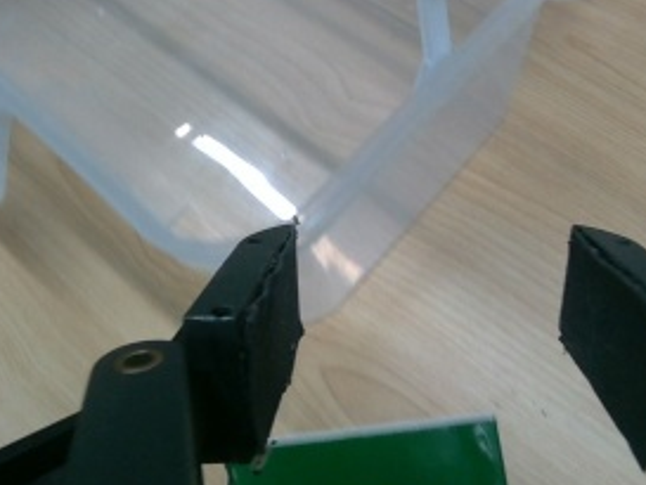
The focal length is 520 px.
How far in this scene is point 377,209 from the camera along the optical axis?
0.794 ft

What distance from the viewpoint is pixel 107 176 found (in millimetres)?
276

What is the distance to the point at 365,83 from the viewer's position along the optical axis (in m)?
0.277

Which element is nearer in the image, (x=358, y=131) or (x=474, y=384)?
(x=474, y=384)

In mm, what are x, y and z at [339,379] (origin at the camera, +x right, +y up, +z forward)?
(8, -58, 221)

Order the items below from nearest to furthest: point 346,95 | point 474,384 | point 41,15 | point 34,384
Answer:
point 474,384
point 34,384
point 346,95
point 41,15

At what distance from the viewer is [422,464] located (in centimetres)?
13.5

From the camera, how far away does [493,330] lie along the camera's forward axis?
0.218 metres

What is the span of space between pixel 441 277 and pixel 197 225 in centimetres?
12.0

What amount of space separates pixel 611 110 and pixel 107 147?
266 millimetres

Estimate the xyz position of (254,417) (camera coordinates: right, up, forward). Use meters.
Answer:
(-0.009, -0.025, 0.075)

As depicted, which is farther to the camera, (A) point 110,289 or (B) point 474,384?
(A) point 110,289

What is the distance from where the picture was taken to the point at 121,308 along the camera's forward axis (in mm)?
249

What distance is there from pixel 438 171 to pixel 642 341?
181 mm

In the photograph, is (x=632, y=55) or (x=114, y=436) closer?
(x=114, y=436)

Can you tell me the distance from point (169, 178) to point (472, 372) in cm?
17.6

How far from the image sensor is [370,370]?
22.1 centimetres

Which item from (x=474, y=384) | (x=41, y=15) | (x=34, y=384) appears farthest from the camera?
(x=41, y=15)

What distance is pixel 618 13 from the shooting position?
27.2cm

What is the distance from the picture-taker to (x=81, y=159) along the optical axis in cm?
28.2

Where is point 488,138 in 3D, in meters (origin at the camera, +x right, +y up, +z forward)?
(0.084, 0.053, 0.252)

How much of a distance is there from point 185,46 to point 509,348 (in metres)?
0.243

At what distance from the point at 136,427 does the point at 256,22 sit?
29.0 centimetres
